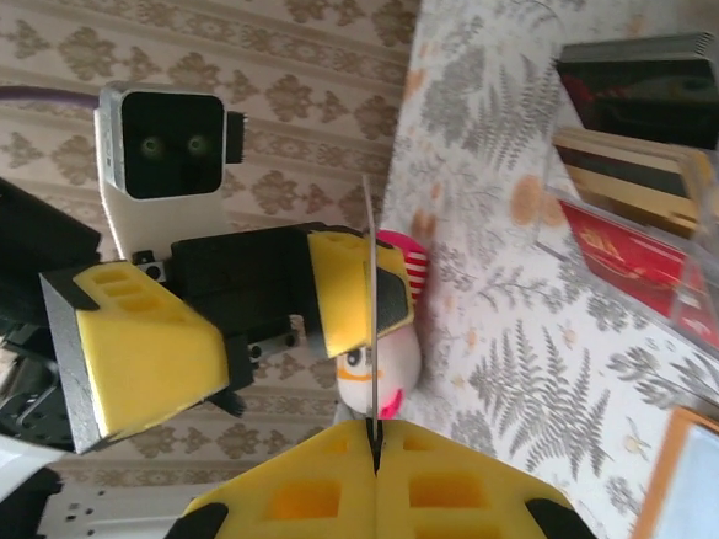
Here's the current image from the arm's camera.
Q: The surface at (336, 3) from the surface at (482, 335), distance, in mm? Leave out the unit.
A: 549
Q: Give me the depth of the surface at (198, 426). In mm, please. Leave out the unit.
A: 793
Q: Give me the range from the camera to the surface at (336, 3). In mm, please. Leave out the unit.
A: 695
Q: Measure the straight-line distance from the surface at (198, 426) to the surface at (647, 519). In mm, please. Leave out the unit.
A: 709
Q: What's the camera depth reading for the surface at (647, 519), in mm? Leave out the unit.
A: 224
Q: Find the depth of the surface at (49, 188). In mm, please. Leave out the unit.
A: 662
